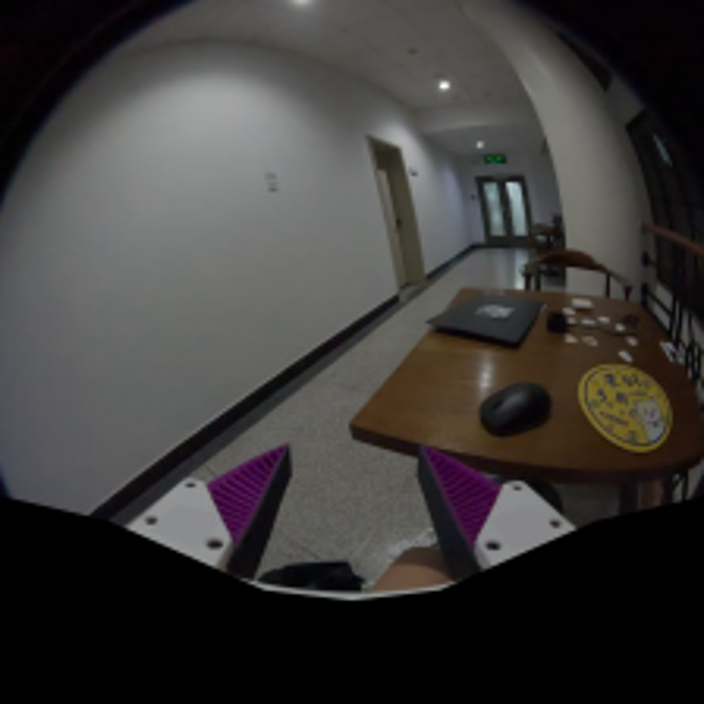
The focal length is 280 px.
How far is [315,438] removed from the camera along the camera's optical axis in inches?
61.45

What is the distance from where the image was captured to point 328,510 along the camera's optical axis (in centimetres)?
108.4

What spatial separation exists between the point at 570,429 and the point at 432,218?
4.679m

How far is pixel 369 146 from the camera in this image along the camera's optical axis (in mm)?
2510

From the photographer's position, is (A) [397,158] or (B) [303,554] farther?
(A) [397,158]

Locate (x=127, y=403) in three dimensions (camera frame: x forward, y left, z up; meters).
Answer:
(1.117, 1.259, -0.295)

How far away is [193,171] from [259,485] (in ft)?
5.957

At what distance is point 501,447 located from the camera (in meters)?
0.282

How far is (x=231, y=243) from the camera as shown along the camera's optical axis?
1.538 metres

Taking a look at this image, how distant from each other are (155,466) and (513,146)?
768.4cm

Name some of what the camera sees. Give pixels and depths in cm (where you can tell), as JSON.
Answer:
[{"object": "closed dark laptop", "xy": [488, 319], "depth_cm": 59.8}, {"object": "round yellow patterned mat", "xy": [627, 407]}, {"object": "dark mouse", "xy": [517, 410], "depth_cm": 29.6}, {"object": "chair", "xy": [576, 259], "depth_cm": 103.5}, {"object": "brown wooden table", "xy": [441, 403], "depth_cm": 38.8}]

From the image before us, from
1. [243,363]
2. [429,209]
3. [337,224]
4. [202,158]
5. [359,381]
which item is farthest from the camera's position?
[429,209]

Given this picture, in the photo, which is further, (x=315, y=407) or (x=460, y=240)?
(x=460, y=240)

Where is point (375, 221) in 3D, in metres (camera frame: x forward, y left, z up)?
(2.826, -0.257, 1.443)

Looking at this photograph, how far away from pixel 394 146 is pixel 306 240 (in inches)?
87.46

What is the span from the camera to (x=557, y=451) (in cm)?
24.3

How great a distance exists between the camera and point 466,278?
402.2 cm

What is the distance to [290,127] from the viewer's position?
1630mm
